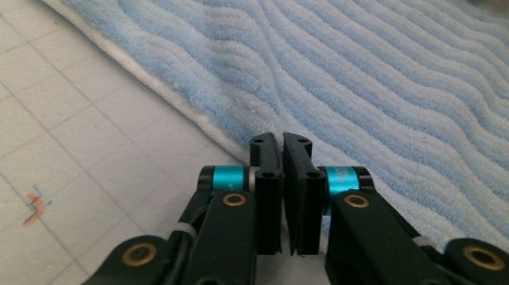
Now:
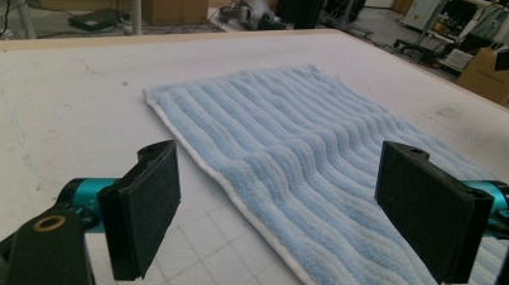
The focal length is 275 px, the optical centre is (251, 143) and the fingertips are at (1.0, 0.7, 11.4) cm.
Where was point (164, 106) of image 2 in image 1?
out of view
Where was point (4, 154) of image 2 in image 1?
out of view
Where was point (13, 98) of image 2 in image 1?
out of view
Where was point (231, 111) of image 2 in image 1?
out of view
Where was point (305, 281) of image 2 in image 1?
[135, 73]
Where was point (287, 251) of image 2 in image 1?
[113, 45]
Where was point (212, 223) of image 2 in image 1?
[6, 24]
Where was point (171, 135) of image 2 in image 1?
out of view
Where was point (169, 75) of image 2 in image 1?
out of view
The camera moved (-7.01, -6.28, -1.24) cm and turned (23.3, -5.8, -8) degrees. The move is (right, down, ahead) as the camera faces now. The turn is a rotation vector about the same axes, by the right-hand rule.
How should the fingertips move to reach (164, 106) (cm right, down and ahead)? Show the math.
Same point in image 1: out of view, so can't triangulate
Depth ≈ 25.6 cm
Right of the camera = (x − centre x) × depth ÷ focal length = (164 − 251) × 25.6 ÷ 275 = -8.1 cm
Down from the camera = (y − centre y) × depth ÷ focal length = (106 − 143) × 25.6 ÷ 275 = -3.4 cm
Offset = (right, down, depth) − fingertips = (-8.1, -3.4, 25.6) − (1.0, 0.7, 11.4) = (-9.1, -4.1, 14.2) cm
If I closed now, would that point be between the fingertips? no
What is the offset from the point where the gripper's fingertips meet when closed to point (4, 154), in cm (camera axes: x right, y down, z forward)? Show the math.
Same point in image 1: out of view, so can't triangulate
Depth ≈ 17.6 cm
Right of the camera ≈ -16.0 cm
Down from the camera ≈ 0.7 cm
Offset = (right, down, depth) − fingertips = (-16.0, 0.7, 17.6) − (1.0, 0.7, 11.4) = (-17.0, 0.0, 6.2) cm
If I closed now, would that point be between the fingertips? no
